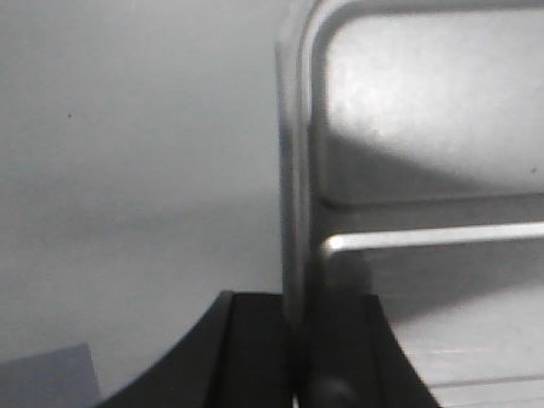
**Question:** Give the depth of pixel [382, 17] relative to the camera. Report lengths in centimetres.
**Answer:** Estimated at 12.4 centimetres.

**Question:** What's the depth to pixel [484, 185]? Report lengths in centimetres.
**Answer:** Pixel [484, 185] sits about 13.5 centimetres away.

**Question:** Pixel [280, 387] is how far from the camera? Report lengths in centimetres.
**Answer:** Roughly 8.7 centimetres from the viewpoint.

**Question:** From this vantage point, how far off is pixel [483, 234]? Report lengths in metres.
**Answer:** I'd estimate 0.133 metres.

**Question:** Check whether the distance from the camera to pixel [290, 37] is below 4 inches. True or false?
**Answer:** false

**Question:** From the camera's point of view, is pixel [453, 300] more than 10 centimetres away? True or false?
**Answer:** true

